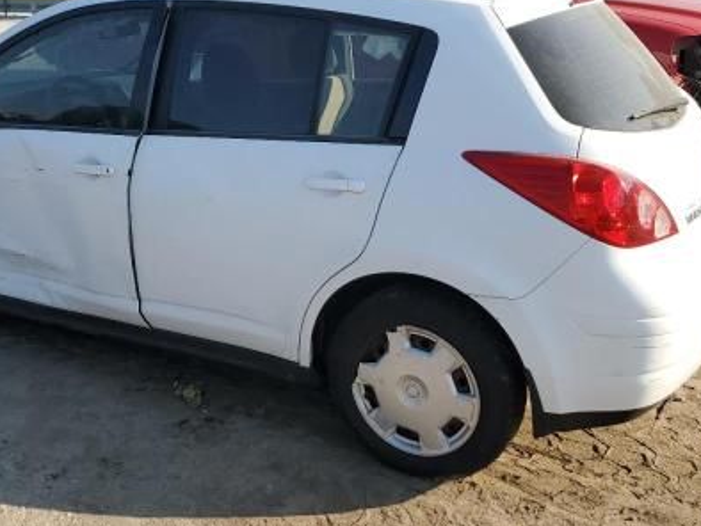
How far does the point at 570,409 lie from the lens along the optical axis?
3005mm

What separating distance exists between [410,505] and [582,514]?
1.79ft

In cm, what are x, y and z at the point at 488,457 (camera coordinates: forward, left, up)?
(321, -45, -64)

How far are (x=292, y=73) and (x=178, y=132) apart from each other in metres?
0.52

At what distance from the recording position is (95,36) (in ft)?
12.5

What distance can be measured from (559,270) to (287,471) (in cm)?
122

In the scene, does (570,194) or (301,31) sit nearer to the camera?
(570,194)

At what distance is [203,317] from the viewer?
11.7 ft

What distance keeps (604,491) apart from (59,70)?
2697mm

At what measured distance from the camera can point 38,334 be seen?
14.7 ft

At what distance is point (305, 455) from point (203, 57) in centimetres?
155

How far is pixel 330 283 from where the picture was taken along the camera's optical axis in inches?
126

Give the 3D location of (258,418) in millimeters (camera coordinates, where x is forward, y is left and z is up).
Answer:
(3745, 365, -615)

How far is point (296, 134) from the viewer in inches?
129

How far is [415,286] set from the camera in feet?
10.2

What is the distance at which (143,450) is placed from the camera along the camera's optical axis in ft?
11.4

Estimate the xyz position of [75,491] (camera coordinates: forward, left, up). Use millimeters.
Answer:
(3222, 947, -788)

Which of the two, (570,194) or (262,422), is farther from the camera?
(262,422)

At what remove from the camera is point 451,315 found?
120 inches

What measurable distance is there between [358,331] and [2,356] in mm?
1927
